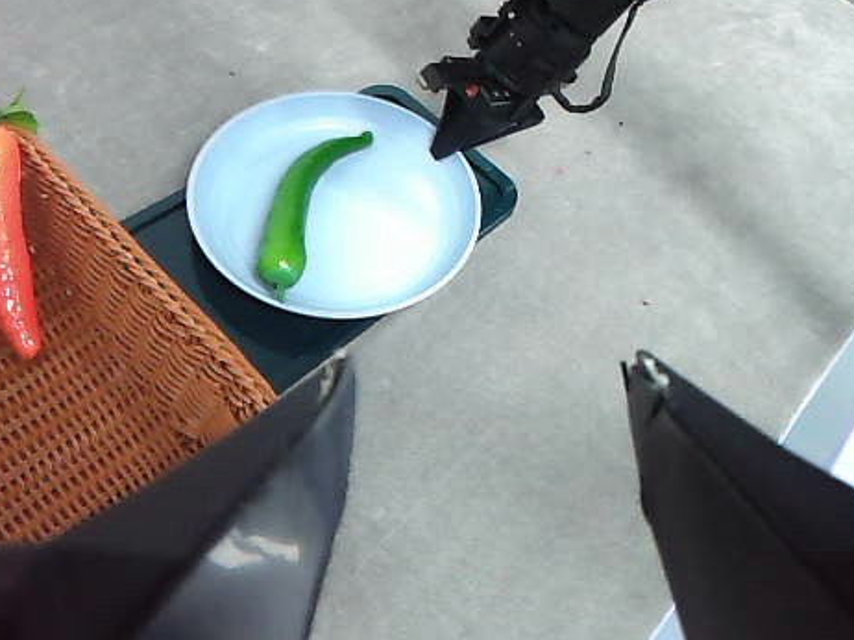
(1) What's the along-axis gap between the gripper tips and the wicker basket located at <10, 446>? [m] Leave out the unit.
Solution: 0.267
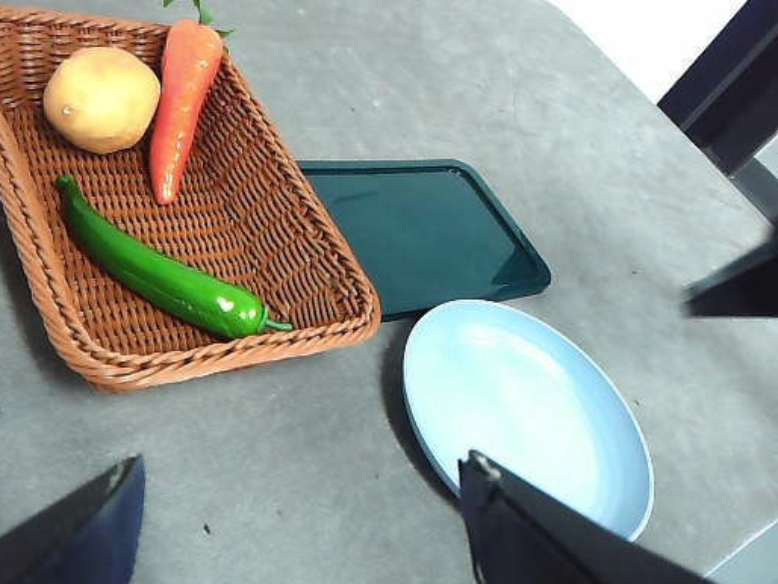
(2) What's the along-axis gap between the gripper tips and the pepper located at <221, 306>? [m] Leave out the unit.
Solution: 0.260
